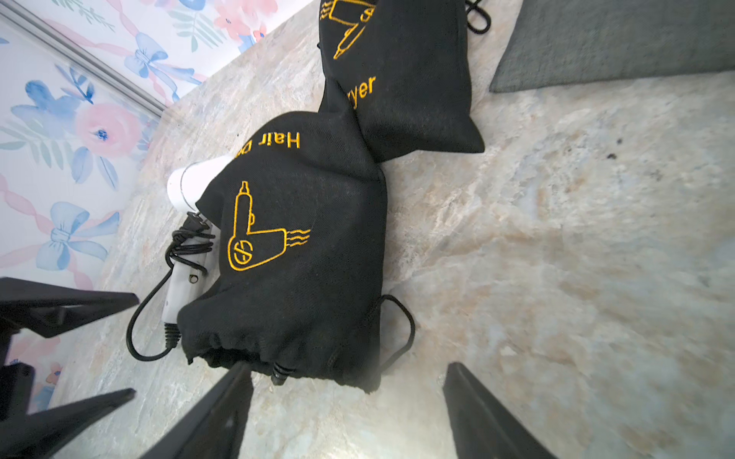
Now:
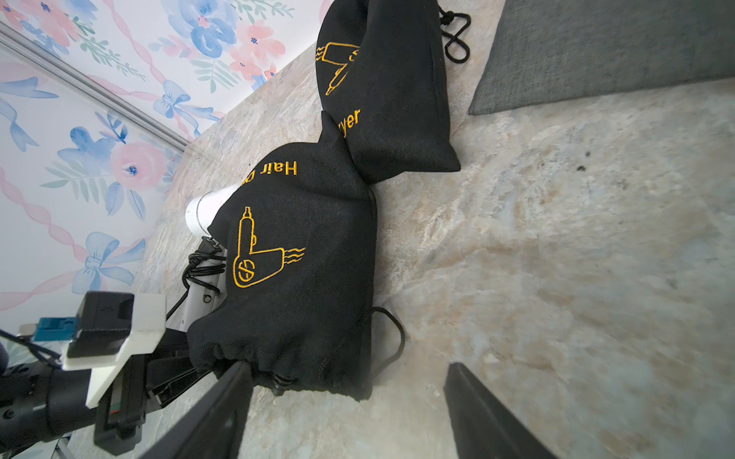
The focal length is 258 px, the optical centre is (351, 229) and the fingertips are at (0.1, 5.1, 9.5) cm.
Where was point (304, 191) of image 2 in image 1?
[309, 167]
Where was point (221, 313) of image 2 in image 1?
[218, 299]
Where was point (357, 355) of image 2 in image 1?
[367, 345]
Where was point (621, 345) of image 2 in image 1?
[647, 342]
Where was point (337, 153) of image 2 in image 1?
[347, 126]
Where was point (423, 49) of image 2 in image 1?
[447, 12]
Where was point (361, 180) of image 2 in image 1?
[371, 157]
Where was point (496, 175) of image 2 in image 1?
[517, 159]
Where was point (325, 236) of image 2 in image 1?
[334, 218]
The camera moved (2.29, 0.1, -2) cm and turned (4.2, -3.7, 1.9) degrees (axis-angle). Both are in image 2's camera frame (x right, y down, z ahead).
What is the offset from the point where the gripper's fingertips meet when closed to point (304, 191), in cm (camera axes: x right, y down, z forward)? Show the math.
Match in image 1: (309, 167)
Lens distortion: small
With the camera's turn undone = (309, 167) rotated by (-4.2, 3.7, -1.9) degrees = (325, 188)
Shift in x = 325 - 304 = 21 px
Pixels from centre = 325 - 351 = -26 px
Depth = (focal length · move right - pixels from centre · move ahead) / shift = (258 · 2.29 - (-26) · (-2)) / 21 = (590.82 - 52) / 21 = 538.82 / 21 = 25.7 cm
Right of the camera ≈ -4.6 cm
Down from the camera ≈ -3.5 cm
Offset = (right, down, depth) - fingertips = (-4.6, -3.5, 25.7) - (0.1, 5.1, 9.5) = (-4.7, -8.6, 16.2) cm
Between the fingers? no
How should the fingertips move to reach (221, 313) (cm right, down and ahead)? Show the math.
Match in image 1: (218, 299)
Lens distortion: small
With the camera's turn undone = (218, 299) rotated by (-4.2, 3.7, -1.9) degrees = (238, 321)
Shift in x = 238 - 221 = 17 px
Pixels from centre = 238 - 351 = -113 px
Depth = (focal length · move right - pixels from centre · move ahead) / shift = (258 · 2.29 - (-113) · (-2)) / 17 = (590.82 - 226) / 17 = 364.82 / 17 = 21.5 cm
Right of the camera ≈ -10.8 cm
Down from the camera ≈ 6.5 cm
Offset = (right, down, depth) - fingertips = (-10.8, 6.5, 21.5) - (0.1, 5.1, 9.5) = (-10.9, 1.4, 12.0) cm
Between the fingers? no
